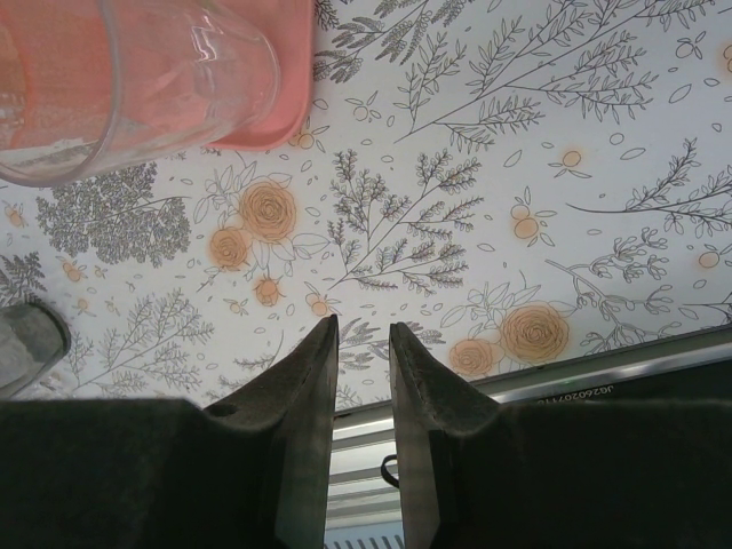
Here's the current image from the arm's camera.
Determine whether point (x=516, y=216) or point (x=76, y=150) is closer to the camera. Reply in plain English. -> Going with point (x=76, y=150).
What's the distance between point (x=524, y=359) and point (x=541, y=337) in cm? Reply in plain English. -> They're about 2 centimeters apart.
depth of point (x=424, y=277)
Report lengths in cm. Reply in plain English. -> Estimated at 28 centimeters.
